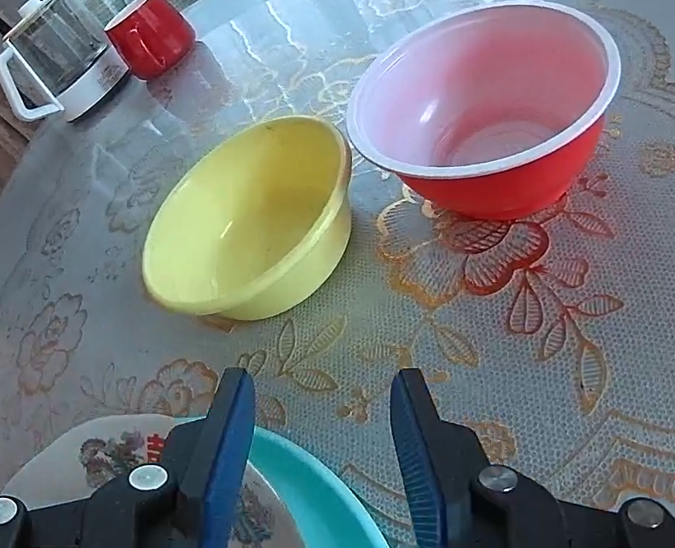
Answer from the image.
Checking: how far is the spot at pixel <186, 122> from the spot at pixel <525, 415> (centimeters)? 37.1 centimeters
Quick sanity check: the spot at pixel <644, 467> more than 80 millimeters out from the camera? yes
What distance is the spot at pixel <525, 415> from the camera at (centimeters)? 15.7 centimeters
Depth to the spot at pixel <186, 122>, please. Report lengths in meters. 0.416 meters
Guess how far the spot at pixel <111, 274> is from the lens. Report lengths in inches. 13.0 inches
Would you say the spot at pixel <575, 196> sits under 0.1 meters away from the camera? no
